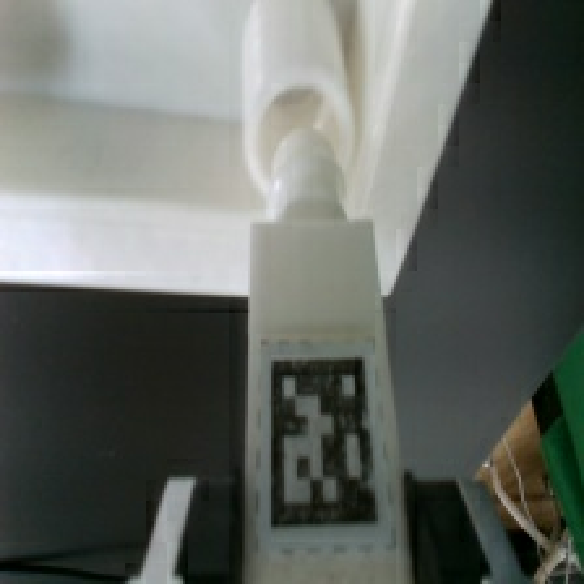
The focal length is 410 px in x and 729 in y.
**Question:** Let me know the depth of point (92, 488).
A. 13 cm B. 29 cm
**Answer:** B.

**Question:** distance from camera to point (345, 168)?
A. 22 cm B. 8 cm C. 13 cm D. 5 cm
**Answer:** C.

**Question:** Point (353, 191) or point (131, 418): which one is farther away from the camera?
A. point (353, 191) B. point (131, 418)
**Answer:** B.

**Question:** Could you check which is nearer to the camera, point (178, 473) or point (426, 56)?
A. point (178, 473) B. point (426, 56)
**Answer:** B.

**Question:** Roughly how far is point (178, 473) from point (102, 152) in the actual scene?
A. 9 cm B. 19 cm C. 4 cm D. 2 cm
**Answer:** B.

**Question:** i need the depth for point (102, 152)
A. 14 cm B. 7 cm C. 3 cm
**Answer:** A.

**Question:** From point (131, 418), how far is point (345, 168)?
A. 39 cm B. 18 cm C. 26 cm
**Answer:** B.

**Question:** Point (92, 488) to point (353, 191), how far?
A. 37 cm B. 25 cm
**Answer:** B.

